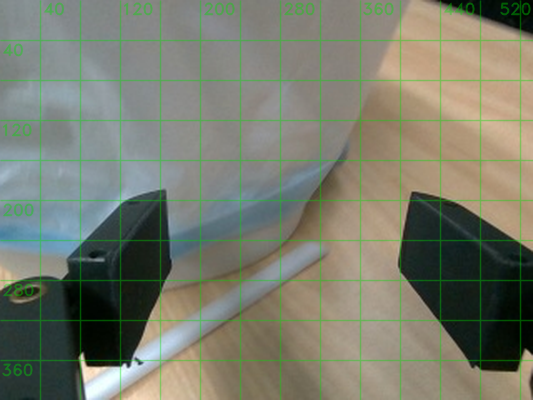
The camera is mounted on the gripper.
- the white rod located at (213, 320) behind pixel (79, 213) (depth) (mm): 64
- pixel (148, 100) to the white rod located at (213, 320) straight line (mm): 123
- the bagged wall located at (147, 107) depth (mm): 95
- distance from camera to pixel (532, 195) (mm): 230
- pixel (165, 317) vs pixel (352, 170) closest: pixel (165, 317)
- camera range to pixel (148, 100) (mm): 94
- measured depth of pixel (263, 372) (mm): 165
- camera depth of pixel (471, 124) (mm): 279
